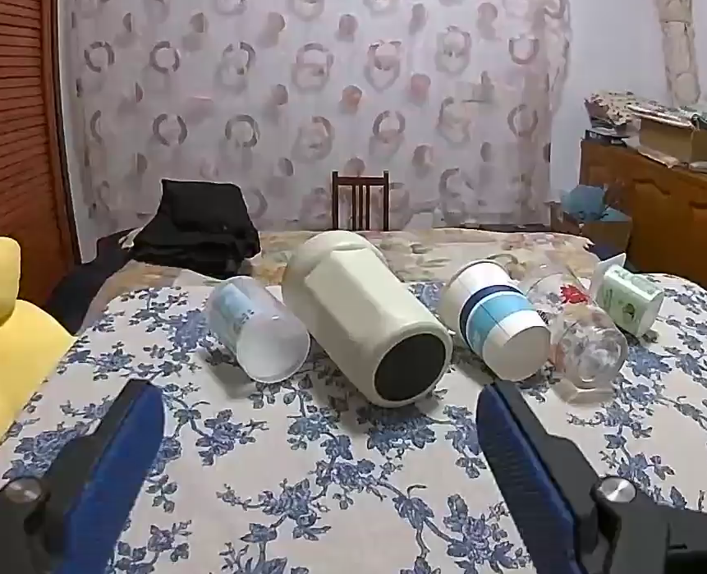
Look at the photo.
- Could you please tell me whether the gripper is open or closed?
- It is open.
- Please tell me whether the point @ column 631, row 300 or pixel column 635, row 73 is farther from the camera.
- That would be pixel column 635, row 73.
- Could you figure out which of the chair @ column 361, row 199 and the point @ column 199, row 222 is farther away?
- The chair is the farther one.
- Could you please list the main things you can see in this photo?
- There are several cups and containers lying on a blue-flowered cloth, a green and white packet, folded black fabric, something yellow, a wooden chair, a patterned curtain and wooden furniture.
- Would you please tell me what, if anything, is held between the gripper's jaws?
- The gripper isn't holding anything.
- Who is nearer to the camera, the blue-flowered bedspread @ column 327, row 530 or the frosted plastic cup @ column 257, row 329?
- The blue-flowered bedspread, it seems.
